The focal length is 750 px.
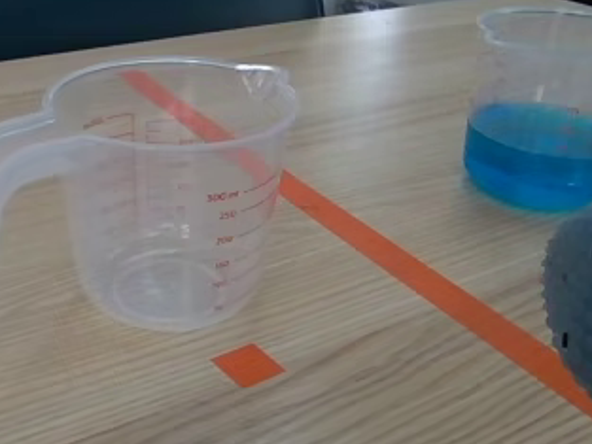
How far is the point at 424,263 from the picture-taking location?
1.159 feet

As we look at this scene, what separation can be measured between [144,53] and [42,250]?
0.304 m

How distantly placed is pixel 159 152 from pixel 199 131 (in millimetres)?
85

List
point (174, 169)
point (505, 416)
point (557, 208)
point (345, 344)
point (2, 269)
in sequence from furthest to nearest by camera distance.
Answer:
point (557, 208) > point (2, 269) > point (345, 344) > point (505, 416) > point (174, 169)

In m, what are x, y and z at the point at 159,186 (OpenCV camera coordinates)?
(-0.045, -0.012, 0.244)

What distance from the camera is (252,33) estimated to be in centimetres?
67.3

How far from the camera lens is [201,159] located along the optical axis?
0.240 meters

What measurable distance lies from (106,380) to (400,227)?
177 millimetres

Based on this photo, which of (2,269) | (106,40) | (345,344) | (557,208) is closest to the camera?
(345,344)

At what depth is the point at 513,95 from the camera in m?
0.387

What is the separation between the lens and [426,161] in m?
0.457

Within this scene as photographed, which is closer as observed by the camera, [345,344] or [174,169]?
[174,169]

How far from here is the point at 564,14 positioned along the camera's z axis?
1.415 feet

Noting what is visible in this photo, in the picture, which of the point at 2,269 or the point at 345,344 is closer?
the point at 345,344

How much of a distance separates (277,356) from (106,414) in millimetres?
70

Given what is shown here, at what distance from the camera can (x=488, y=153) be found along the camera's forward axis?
411mm

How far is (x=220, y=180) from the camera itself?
248 mm

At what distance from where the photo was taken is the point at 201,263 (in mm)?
271

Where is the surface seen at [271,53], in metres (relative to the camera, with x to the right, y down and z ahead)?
(-0.022, -0.138, 0.620)

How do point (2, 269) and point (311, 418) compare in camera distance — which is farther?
point (2, 269)

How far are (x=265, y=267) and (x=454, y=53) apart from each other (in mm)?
391

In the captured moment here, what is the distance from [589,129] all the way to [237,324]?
0.207m

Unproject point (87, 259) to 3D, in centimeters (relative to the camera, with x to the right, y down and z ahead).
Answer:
(-7.9, 1.4, 27.6)
